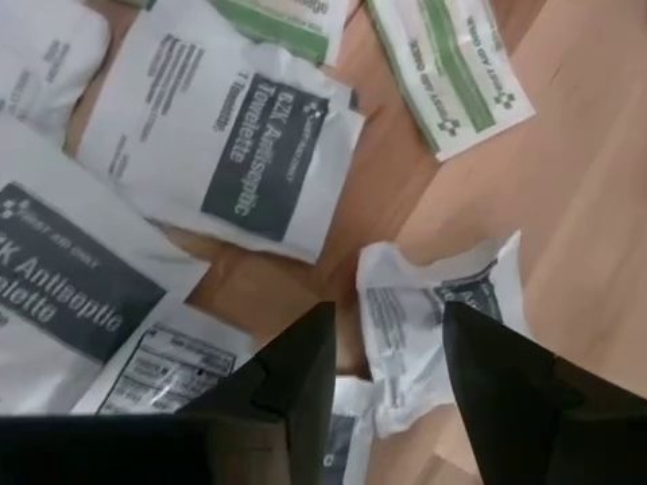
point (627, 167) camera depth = 13.6 cm
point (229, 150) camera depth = 10.0 cm
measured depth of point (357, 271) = 10.8 cm
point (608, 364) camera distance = 13.5 cm
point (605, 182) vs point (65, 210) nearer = Point (65, 210)
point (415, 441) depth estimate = 11.6 cm
